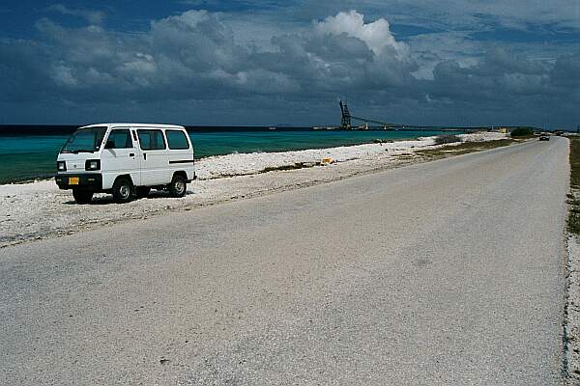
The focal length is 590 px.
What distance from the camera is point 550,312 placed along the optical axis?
6.32 m

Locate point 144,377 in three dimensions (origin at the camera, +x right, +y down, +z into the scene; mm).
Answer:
(-1109, 1411, 4492)

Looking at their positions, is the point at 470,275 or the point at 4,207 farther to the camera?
the point at 4,207

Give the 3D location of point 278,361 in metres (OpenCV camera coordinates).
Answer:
(-0.09, 1.39, 4.84)

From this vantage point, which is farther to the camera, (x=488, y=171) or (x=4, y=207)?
(x=488, y=171)

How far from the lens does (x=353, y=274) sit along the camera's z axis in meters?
7.61

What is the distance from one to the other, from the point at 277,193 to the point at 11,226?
7946 mm

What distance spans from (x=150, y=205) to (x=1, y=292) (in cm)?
840

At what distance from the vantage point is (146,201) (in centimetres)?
1584

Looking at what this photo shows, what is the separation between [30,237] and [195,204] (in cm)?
549

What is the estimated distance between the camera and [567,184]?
21.1m

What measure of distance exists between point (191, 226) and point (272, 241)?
88.2 inches

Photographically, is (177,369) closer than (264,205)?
Yes

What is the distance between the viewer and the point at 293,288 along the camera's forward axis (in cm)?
694

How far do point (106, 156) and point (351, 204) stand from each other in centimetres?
620

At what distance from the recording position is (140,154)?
15531mm

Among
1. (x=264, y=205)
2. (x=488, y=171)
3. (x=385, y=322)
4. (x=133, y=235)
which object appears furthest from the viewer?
(x=488, y=171)

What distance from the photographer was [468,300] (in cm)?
663

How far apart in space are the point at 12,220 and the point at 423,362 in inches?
410

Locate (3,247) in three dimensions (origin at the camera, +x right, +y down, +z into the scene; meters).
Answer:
(-4.59, 0.88, 9.45)

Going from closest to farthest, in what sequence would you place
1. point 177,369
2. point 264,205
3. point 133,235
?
point 177,369, point 133,235, point 264,205

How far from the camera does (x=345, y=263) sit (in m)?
8.19

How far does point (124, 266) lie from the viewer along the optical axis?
789 centimetres
